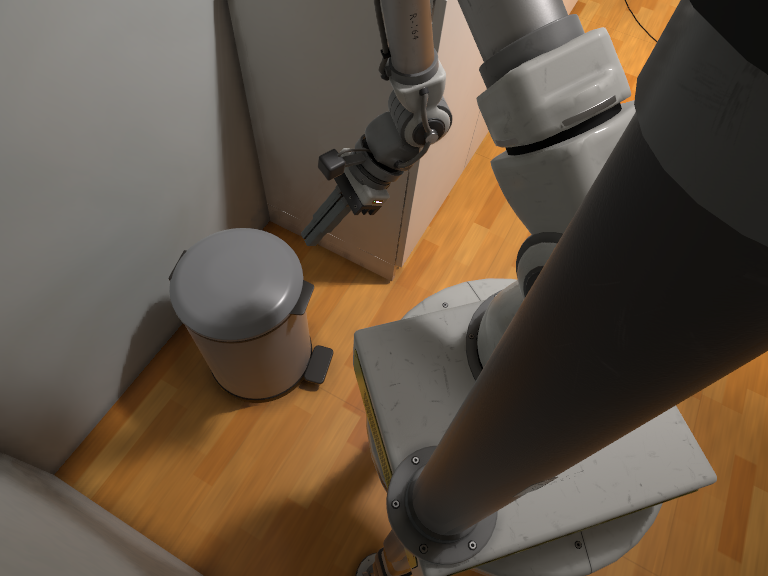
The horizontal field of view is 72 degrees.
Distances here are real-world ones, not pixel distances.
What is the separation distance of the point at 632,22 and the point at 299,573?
2.310 meters

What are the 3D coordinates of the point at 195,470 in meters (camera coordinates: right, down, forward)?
(-0.417, 0.404, 1.171)

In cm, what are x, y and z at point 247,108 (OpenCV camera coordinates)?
(-30.5, -40.1, 118.1)

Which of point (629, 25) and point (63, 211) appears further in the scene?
point (629, 25)

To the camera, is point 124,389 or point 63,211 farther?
point 124,389

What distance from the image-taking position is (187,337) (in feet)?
4.365

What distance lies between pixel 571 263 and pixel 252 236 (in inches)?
38.35

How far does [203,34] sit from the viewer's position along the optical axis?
0.956m

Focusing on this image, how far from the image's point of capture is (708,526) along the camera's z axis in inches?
46.44

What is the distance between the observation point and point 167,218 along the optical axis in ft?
3.614

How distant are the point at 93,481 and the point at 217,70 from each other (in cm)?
90.4

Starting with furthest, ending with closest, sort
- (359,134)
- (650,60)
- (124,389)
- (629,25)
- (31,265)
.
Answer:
(629,25), (124,389), (359,134), (31,265), (650,60)

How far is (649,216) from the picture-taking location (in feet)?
0.308

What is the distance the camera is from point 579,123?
312 mm

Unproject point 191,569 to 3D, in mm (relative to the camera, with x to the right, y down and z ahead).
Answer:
(-380, 556, 1044)

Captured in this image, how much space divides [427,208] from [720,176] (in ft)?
4.173

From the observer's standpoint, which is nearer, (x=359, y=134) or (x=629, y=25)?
(x=359, y=134)

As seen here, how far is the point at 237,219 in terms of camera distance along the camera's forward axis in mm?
1362

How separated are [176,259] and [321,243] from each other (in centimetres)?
41.5

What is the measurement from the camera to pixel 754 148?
7.0 cm

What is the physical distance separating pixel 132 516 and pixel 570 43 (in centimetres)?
120.5

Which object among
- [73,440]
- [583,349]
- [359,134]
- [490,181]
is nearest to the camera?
[583,349]

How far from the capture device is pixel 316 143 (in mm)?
1157
